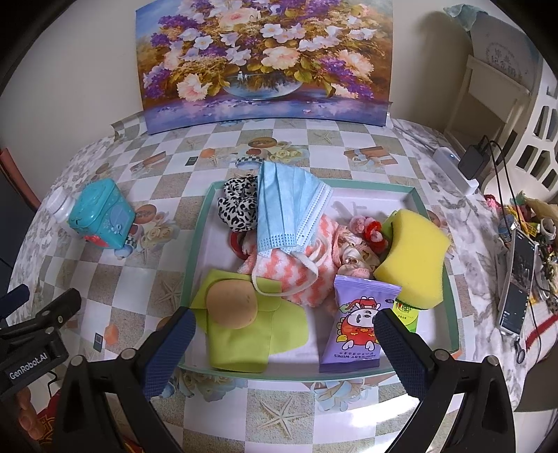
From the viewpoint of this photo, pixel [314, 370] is 183 mm away.
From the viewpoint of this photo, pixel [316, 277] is 193 mm away.
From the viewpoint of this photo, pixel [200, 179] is 320 mm away.
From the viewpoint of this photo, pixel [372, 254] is 220 mm away.
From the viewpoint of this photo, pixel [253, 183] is 250 mm away.
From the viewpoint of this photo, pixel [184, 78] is 336 mm away.
